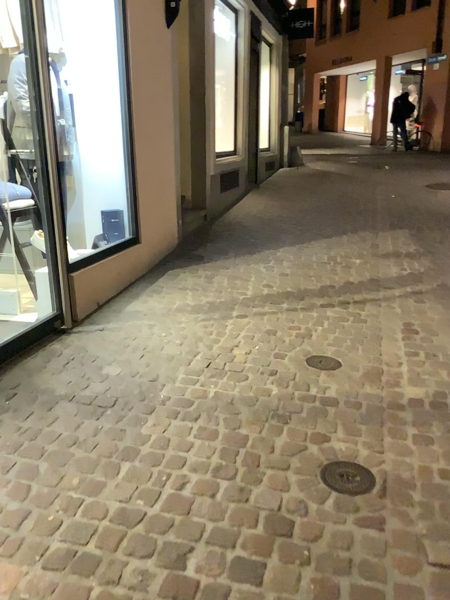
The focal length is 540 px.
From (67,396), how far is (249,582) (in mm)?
1291

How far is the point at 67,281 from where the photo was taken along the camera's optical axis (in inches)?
135

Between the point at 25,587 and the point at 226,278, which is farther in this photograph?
the point at 226,278

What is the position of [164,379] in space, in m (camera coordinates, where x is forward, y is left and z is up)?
(2.75, 0.30, -0.40)

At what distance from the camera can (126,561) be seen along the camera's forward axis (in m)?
1.65

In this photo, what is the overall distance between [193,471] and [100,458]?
0.37m

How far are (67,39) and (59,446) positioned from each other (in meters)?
3.32

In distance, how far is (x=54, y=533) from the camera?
1749 millimetres

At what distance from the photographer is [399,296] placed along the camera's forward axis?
12.8 ft

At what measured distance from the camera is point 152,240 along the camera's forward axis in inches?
188

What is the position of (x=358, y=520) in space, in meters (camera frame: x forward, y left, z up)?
(1.83, -0.45, -0.75)

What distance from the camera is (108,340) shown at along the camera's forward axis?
320cm

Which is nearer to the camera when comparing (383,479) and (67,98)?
(383,479)

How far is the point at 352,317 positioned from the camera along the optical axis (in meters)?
3.54

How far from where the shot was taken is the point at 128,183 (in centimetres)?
435

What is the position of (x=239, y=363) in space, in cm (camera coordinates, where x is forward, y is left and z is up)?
(293, -8, -34)

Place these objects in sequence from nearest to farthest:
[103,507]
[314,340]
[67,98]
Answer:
[103,507], [314,340], [67,98]

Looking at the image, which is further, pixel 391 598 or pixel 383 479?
pixel 383 479

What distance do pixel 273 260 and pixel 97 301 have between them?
1753 mm

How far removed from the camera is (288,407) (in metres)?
2.51

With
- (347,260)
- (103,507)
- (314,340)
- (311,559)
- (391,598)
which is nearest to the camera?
(391,598)

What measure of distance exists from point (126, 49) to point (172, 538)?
3.60 meters

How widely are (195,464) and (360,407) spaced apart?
0.86 metres
